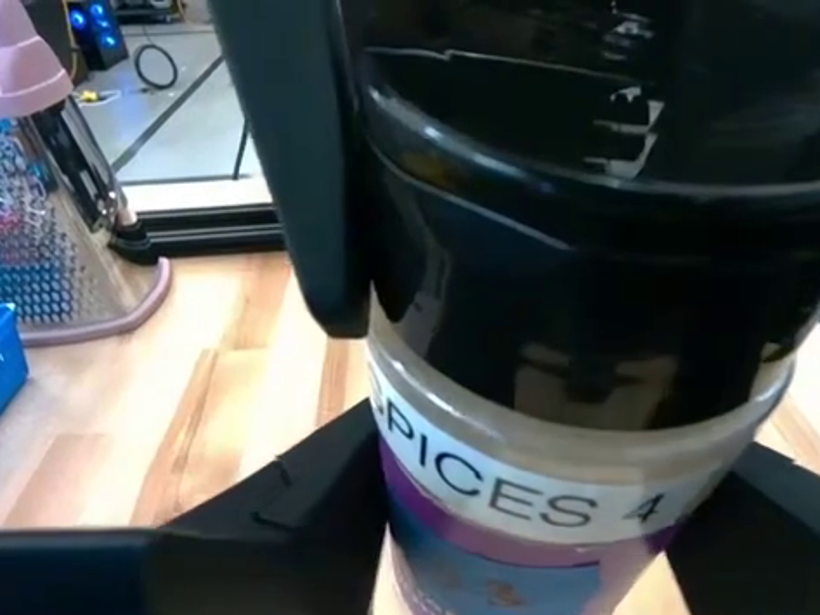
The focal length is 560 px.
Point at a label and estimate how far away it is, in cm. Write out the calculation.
Pixel: (548, 510)
Edges: (380, 431), (678, 518)
Size in pixels = sqrt((678 - 380)**2 + (518 - 431)**2) = 310 px
Physical size ~ 3.9 cm
Distance = focal length * physical size / size in pixels = 560 * 3.9 / 310 = 7.0 cm
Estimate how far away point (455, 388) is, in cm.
6.1
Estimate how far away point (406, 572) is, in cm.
9.5
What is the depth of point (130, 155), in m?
2.918
